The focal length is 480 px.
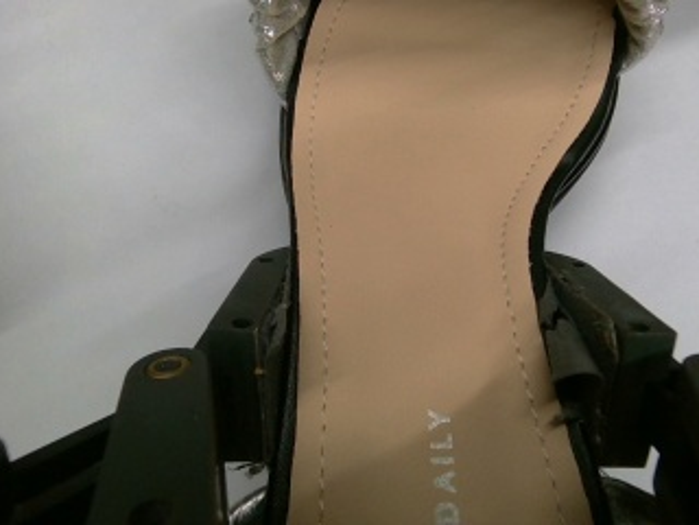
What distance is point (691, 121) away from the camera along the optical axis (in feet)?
0.464

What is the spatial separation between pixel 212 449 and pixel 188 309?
0.079 metres

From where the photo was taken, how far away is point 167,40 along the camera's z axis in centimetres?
15.0

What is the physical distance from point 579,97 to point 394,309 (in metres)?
0.060

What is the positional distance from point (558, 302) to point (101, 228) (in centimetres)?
12.0

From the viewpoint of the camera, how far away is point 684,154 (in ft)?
0.456

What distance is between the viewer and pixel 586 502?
66mm

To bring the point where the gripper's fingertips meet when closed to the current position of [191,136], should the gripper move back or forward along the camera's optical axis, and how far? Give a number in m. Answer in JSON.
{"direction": "forward", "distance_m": 0.029}

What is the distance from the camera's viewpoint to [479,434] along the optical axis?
72 millimetres

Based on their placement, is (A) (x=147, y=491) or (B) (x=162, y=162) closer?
(A) (x=147, y=491)

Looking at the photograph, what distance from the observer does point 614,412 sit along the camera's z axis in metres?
0.070

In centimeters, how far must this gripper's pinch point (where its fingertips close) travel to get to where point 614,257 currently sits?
6.4

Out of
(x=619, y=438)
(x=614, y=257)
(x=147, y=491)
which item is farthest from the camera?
(x=614, y=257)

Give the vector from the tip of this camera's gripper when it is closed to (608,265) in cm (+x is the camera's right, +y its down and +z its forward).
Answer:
(5.8, -0.7, 1.8)

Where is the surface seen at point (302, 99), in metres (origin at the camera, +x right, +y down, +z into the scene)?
(-0.009, -0.033, 0.097)

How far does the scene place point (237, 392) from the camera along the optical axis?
0.238 ft

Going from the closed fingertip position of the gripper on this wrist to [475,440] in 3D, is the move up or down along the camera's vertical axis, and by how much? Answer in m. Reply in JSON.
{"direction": "down", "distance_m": 0.020}

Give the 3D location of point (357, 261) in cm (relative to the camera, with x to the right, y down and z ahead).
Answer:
(0.2, 0.0, 8.7)

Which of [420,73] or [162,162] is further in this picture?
[162,162]

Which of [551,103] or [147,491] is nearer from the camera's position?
[147,491]

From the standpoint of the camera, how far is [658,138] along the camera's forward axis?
5.53 inches

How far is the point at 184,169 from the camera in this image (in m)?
0.139

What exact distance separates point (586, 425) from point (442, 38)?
3.19 inches

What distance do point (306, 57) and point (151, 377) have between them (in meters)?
0.070

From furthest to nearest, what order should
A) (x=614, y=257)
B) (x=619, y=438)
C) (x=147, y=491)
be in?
(x=614, y=257), (x=619, y=438), (x=147, y=491)

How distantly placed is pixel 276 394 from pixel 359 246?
0.098ft

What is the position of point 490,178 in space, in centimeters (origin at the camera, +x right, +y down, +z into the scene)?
(2.7, -1.6, 9.1)
